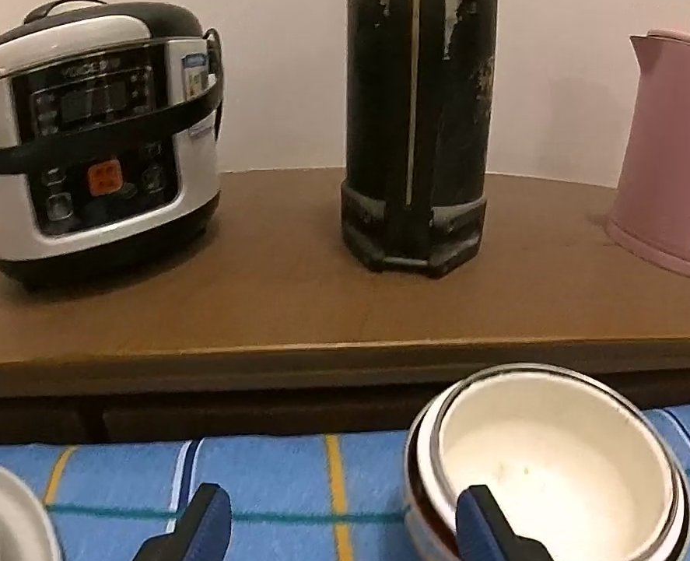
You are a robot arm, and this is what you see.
**between the spot at pixel <14, 520> and the spot at pixel <673, 380> which is further from camera
[A] the spot at pixel <14, 520> [B] the spot at pixel <673, 380>**
B

**Not the pixel distance, the real one: how far is the spot at pixel <230, 177> from the spot at pixel <219, 235>?
[A] 21 cm [B] 35 cm [C] 12 cm [D] 60 cm**
A

**Looking at this photo, is the spot at pixel <219, 235> farther from the camera than the spot at pixel <293, 50>?
[A] Yes [B] No**
B

**How far is the spot at pixel <230, 177> from me, looking through this camera?
[A] 40 cm [B] 128 cm [C] 87 cm [D] 59 cm**
D

**What is the true 3D distance from the spot at pixel <293, 50> to the spot at pixel <14, 520>?
[A] 34 cm [B] 56 cm**
B

**How far is it from the spot at pixel <474, 33> over to the spot at pixel <187, 149>?
[A] 13 cm [B] 21 cm**
B

